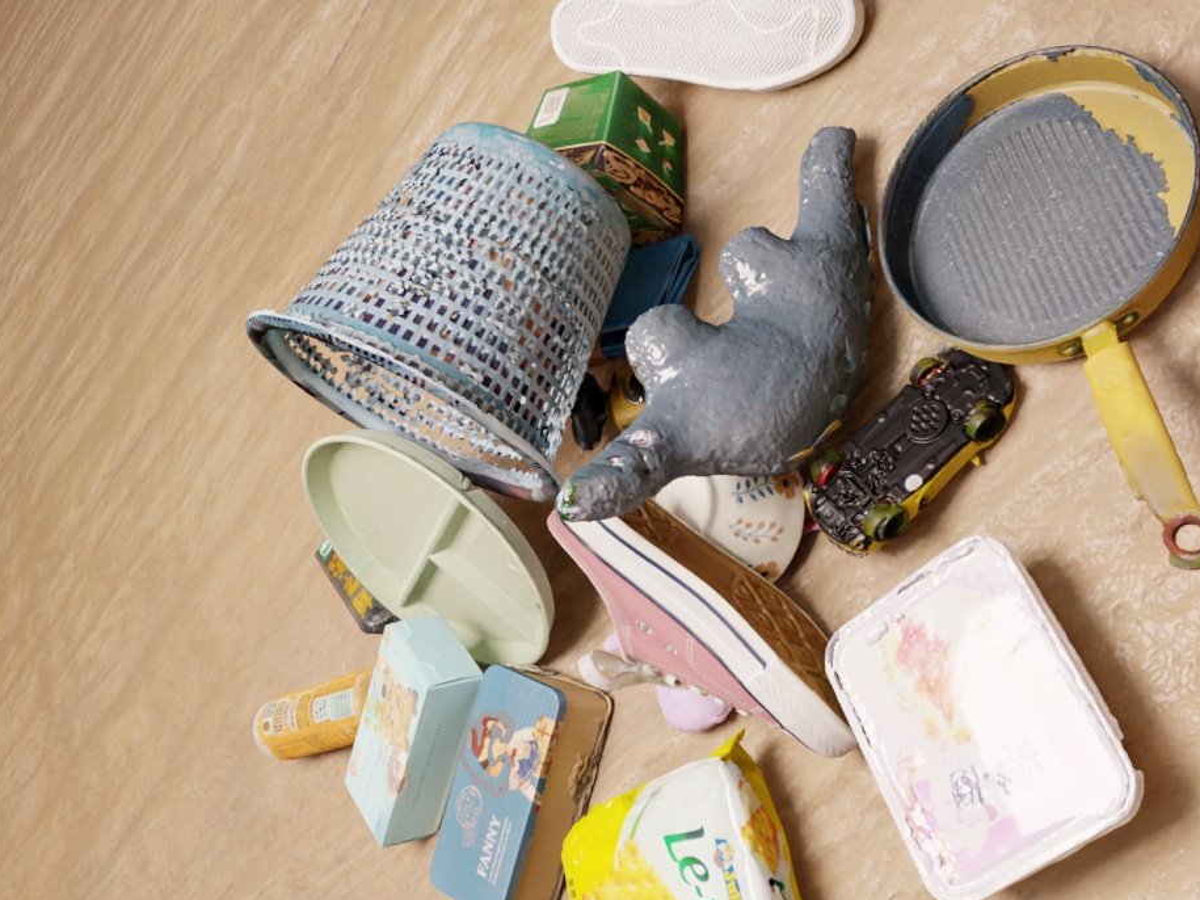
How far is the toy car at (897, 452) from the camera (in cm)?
74.9
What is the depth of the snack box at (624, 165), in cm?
92.9
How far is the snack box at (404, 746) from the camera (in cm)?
92.9
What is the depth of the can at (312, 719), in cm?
102.4
